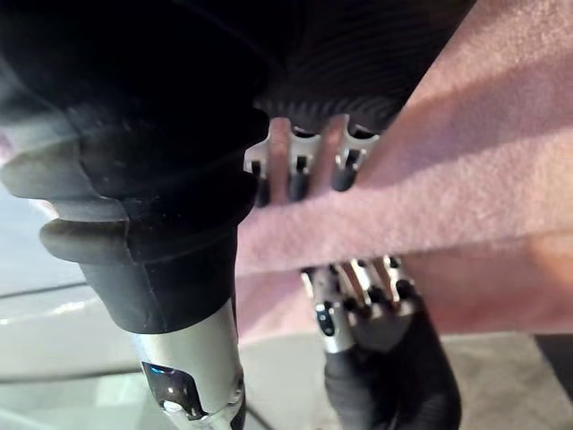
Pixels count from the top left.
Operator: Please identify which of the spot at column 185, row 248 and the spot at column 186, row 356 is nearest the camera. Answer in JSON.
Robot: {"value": "spot at column 185, row 248"}
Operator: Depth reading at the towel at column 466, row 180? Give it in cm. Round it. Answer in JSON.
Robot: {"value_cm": 17}
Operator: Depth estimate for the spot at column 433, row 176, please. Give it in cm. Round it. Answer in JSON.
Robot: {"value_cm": 17}
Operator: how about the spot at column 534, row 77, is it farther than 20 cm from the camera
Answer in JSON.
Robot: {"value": false}
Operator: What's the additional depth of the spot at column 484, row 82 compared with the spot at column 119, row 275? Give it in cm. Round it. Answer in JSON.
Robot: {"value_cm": 7}
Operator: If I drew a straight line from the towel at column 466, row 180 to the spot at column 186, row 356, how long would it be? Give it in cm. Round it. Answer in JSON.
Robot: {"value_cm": 18}
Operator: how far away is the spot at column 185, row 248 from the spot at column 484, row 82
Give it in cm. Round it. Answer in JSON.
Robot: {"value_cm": 16}
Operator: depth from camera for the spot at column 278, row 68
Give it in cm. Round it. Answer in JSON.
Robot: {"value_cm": 7}
